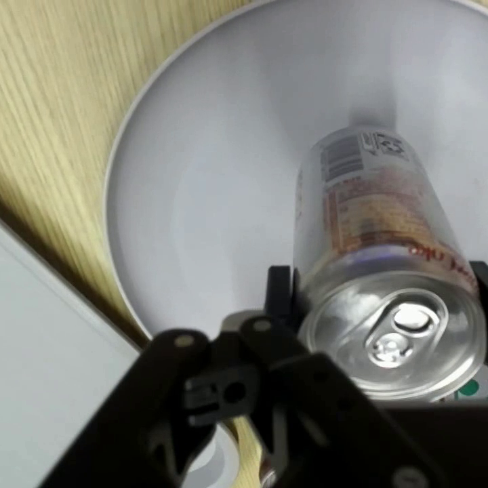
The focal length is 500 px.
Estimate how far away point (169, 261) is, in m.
0.293
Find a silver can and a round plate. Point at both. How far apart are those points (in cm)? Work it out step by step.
Silver can: pixel (385, 276), depth ≈ 13.0 cm
Round plate: pixel (301, 68), depth ≈ 23.5 cm
Gap across the image ≈ 9.4 cm
Depth gap = 23.5 - 13.0 = 10.5 cm
Total distance = sqrt(gap across the image^2 + depth gap^2) = sqrt(9.4^2 + 10.5^2) = 14.1 cm
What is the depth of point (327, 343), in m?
0.139
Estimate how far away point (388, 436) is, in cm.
7.8
